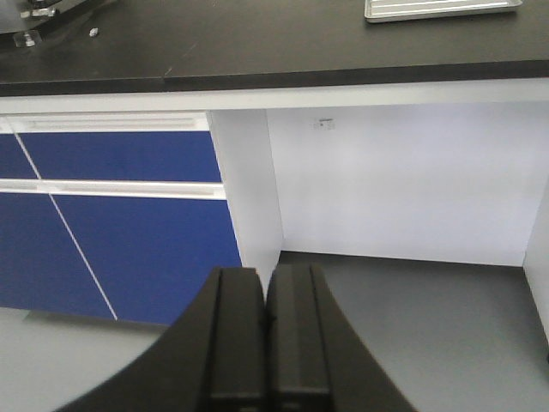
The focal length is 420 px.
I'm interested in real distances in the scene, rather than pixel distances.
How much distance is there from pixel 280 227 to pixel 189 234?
1.381 feet

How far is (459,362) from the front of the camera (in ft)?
3.176

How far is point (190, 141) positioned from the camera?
2.370 feet

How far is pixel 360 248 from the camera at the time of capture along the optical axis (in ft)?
4.082

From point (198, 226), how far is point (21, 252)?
51.0 centimetres

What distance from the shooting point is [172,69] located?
26.31 inches

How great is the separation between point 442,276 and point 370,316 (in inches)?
9.42

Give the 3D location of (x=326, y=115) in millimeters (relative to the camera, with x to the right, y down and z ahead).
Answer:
(143, -174, 1003)

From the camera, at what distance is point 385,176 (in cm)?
106.9

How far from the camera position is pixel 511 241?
1104 millimetres

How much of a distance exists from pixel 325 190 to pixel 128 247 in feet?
1.724

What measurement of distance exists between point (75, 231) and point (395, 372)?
793 millimetres

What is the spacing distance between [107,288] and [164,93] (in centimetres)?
60.2

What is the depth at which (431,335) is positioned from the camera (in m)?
1.030

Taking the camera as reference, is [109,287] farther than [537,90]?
Yes

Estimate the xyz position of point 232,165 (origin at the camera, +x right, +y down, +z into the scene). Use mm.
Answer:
(-64, -44, 802)

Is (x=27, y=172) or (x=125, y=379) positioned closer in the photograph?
(x=125, y=379)

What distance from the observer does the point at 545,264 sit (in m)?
0.997

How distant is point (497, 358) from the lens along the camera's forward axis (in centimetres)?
96.3

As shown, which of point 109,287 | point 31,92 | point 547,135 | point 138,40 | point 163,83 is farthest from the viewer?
point 109,287

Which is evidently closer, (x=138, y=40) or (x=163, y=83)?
(x=163, y=83)

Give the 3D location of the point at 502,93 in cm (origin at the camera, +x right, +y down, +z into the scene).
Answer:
(31.0, -12.4, 55.6)

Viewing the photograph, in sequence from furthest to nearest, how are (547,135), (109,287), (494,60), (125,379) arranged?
(109,287)
(547,135)
(494,60)
(125,379)
